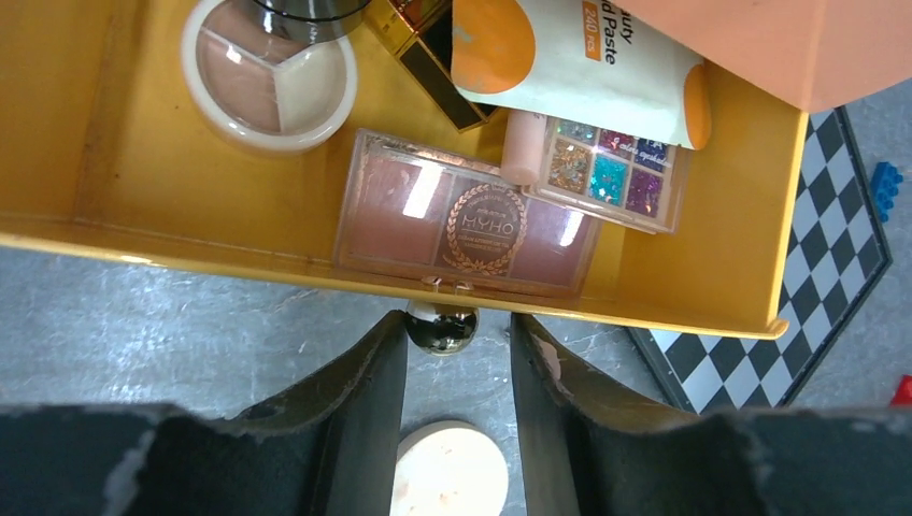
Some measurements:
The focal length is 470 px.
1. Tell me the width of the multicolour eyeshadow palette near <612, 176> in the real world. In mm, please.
Around 33 millimetres across.
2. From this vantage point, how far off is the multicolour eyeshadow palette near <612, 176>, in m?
Estimated at 0.177 metres.
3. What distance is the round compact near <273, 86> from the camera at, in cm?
It's 16.7 centimetres away.
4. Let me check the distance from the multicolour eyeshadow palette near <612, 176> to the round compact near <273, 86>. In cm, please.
13.0 centimetres
